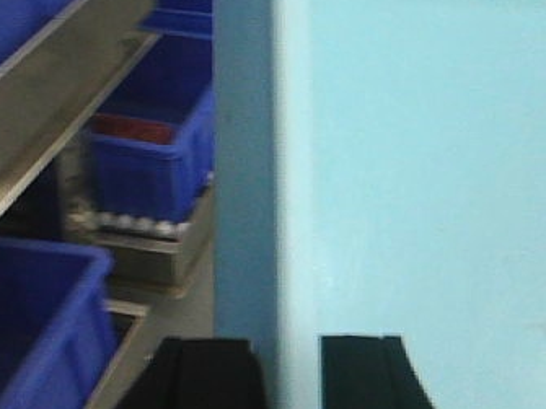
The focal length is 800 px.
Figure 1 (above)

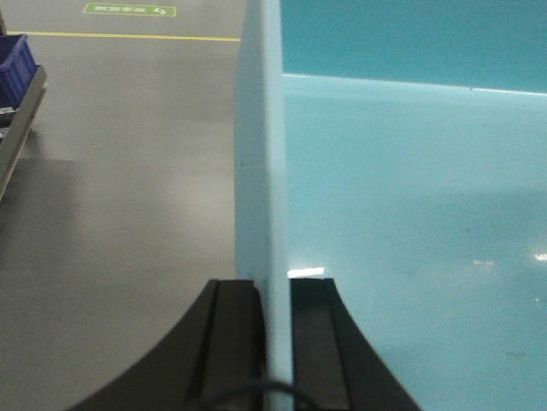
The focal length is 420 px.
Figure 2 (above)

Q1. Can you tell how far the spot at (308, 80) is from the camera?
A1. 23.9cm

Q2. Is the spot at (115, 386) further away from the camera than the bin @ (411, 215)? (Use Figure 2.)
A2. no

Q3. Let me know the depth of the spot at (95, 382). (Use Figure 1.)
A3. 102.0cm

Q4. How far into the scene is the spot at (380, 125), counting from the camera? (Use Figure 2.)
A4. 22.7cm

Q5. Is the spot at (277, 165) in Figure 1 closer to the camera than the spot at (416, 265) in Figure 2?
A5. yes

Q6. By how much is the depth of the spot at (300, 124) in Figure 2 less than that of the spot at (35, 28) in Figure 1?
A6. 45.6cm

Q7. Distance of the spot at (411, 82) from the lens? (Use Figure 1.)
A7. 24.2cm

